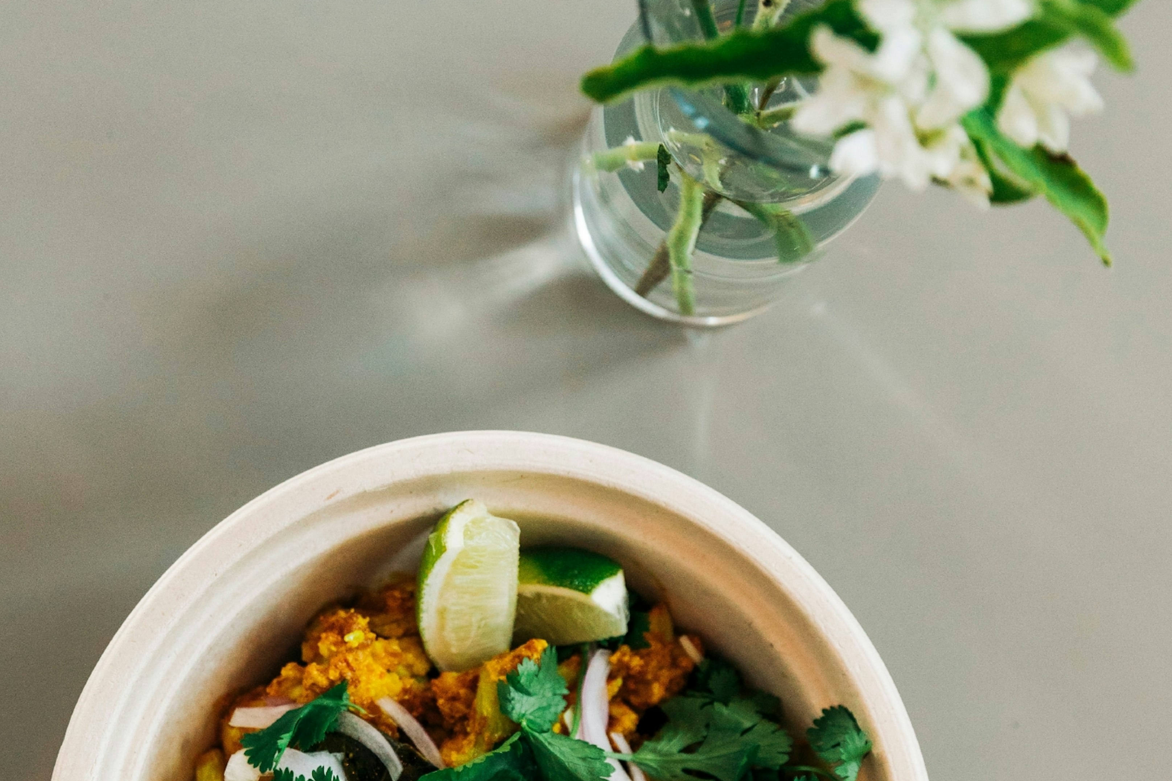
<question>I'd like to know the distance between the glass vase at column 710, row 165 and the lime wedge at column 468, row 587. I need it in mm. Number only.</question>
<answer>104</answer>
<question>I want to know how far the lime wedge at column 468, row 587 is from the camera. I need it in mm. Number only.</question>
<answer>392</answer>
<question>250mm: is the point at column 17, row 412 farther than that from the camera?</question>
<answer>Yes</answer>
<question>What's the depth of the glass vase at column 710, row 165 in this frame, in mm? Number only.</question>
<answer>367</answer>
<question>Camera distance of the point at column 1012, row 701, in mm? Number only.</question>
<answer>473</answer>
